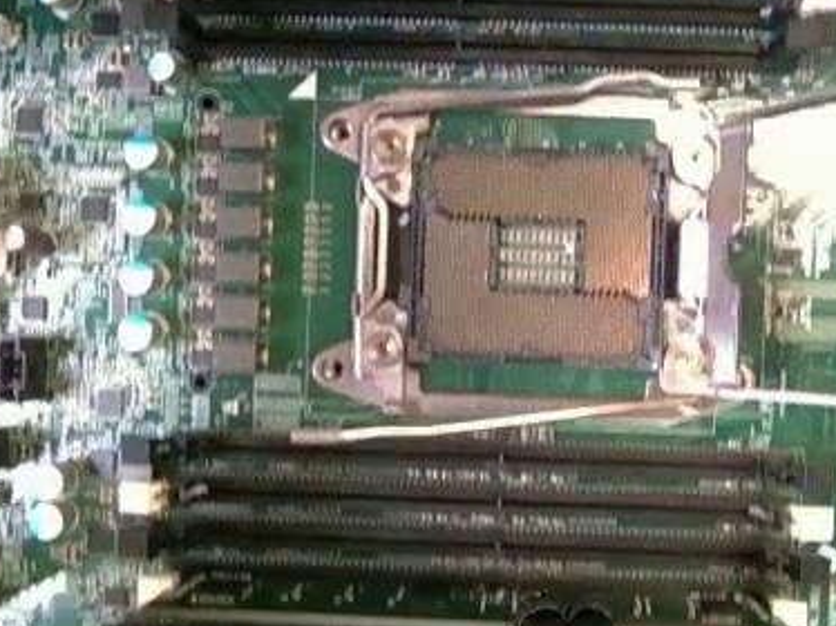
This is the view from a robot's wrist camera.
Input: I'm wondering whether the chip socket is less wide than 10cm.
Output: Yes
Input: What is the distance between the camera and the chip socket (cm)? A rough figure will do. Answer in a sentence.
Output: Its depth is about 20cm.
